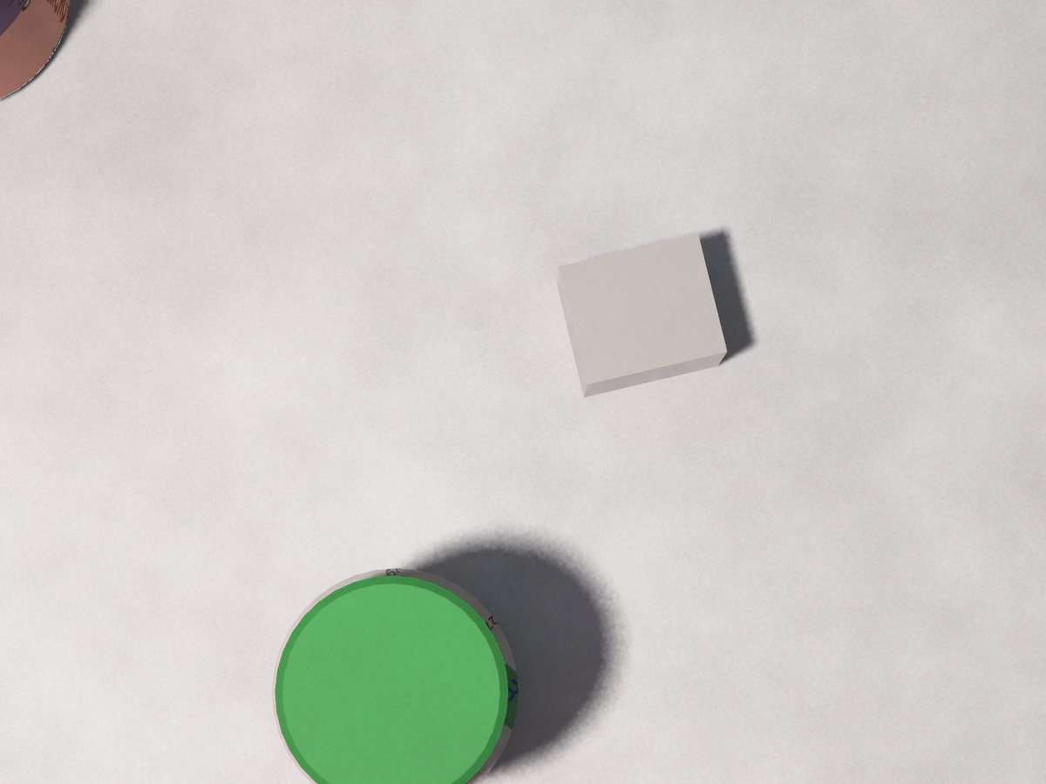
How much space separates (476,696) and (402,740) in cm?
2.0

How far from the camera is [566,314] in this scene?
72.6 cm

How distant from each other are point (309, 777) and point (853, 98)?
255mm

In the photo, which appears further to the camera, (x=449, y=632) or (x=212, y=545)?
(x=212, y=545)

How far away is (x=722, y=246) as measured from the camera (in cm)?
74.0

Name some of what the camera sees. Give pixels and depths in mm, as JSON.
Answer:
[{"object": "block", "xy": [641, 315], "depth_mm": 703}]

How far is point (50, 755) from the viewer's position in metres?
0.72

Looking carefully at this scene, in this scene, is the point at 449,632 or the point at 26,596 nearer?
the point at 449,632

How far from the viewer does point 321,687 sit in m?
0.62

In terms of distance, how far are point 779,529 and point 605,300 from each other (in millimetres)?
85

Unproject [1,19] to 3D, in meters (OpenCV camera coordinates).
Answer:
(-0.137, -0.098, 0.683)

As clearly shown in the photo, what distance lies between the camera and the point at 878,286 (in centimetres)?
73.9

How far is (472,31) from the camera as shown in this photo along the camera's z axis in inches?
29.39

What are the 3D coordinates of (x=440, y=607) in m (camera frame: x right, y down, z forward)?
(-0.020, 0.052, 0.622)

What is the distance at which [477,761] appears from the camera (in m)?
0.62

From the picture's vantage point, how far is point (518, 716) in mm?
726

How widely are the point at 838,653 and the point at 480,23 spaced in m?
0.21
